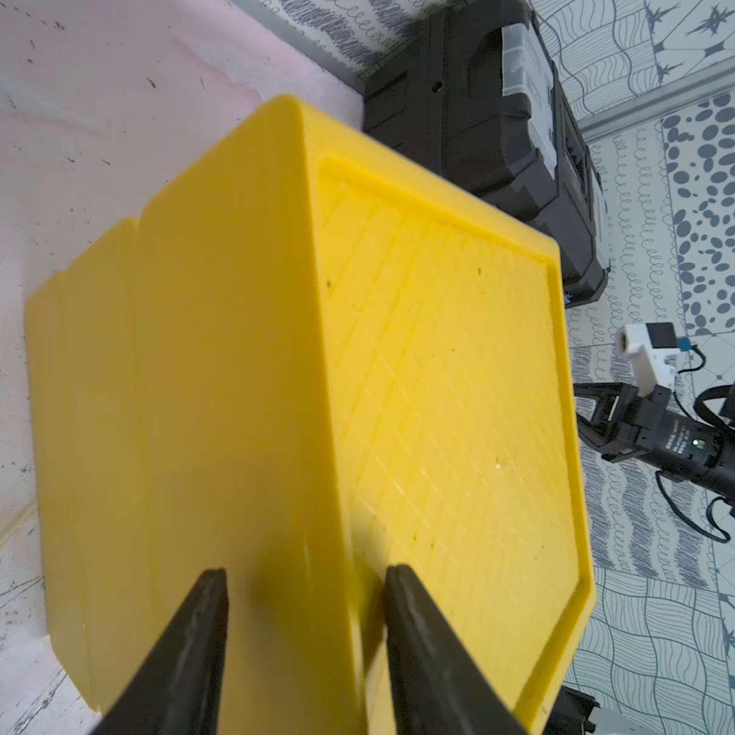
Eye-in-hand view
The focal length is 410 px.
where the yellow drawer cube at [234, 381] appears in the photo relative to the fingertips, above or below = above
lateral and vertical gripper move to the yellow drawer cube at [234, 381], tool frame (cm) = 1.7 left, 4.3 up
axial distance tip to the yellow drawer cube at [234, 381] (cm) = 1.8
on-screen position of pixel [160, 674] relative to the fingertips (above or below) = below
